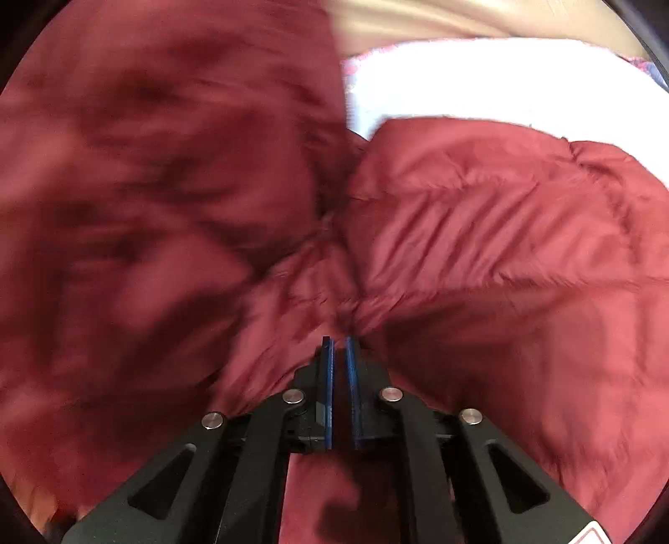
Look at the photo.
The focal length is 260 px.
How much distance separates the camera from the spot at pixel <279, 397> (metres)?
Approximately 0.073 metres.
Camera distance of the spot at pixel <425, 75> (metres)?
It's roughly 0.231 metres from the lens.
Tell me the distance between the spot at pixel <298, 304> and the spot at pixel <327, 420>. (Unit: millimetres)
Straight line: 70 millimetres.
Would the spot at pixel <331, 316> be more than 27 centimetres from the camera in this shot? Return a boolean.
false
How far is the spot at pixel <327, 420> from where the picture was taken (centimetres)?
6.9 centimetres, roughly.
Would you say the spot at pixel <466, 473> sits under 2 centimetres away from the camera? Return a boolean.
false
